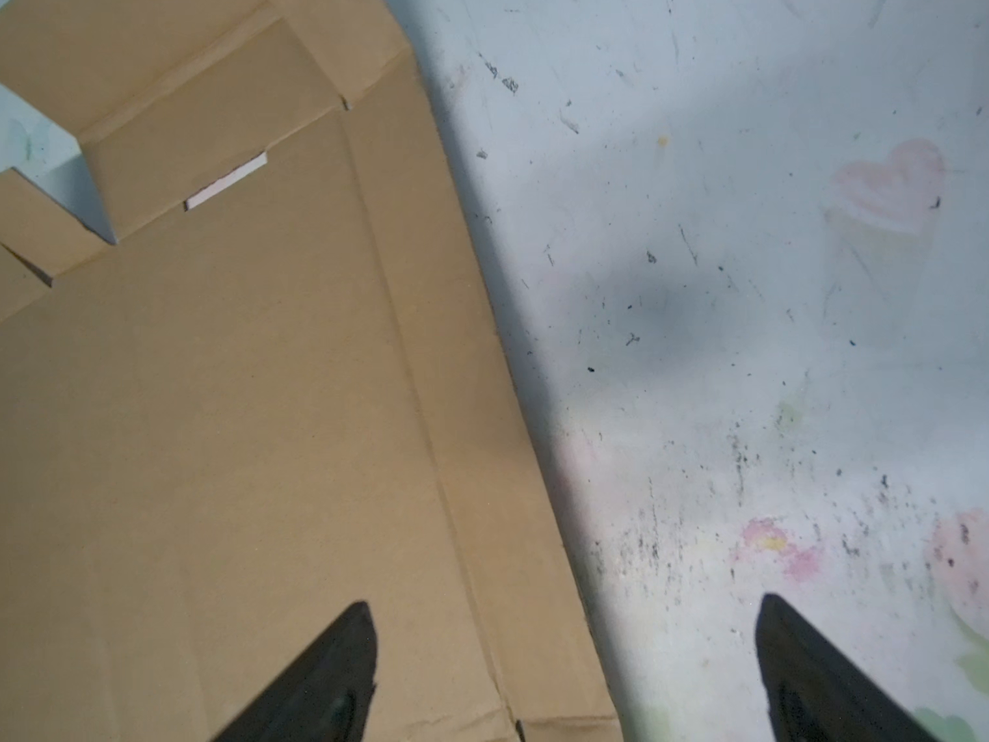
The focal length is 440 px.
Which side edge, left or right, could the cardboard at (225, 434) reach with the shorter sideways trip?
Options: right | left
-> left
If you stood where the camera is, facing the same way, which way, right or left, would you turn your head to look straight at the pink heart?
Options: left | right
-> right
